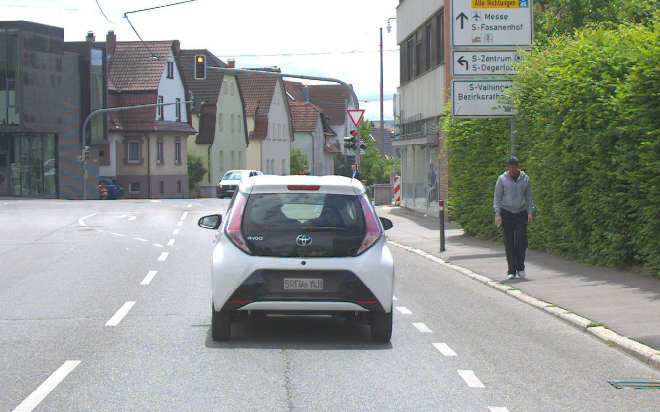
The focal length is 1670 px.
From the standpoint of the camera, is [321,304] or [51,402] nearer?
[51,402]

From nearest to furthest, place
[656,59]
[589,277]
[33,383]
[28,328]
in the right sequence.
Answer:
[33,383] → [28,328] → [656,59] → [589,277]

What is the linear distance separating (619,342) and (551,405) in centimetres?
392

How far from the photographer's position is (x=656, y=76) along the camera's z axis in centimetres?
2092

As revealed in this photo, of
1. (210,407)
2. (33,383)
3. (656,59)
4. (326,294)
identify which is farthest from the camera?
(656,59)

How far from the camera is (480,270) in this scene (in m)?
25.5

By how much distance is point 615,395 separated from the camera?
38.1 feet

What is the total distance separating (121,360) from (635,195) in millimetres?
10725

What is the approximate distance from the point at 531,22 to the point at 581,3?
3.39 meters

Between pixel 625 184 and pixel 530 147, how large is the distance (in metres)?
4.56

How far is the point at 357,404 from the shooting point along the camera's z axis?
36.3ft

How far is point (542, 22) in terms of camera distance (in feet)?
99.0

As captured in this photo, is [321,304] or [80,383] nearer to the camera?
[80,383]

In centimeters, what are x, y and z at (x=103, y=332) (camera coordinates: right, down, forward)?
(-213, 118, 1575)

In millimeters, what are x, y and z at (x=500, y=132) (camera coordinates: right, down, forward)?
(3299, -1422, 32481)

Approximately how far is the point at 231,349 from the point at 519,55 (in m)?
16.9

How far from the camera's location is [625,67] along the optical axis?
74.3 feet

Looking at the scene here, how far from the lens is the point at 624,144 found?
22455mm

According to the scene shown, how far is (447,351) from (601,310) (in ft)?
13.3

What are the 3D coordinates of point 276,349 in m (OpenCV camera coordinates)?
(-0.45, 1.22, 14.32)

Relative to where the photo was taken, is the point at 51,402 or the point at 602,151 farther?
the point at 602,151

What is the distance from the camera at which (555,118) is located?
994 inches

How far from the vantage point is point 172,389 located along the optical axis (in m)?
11.8
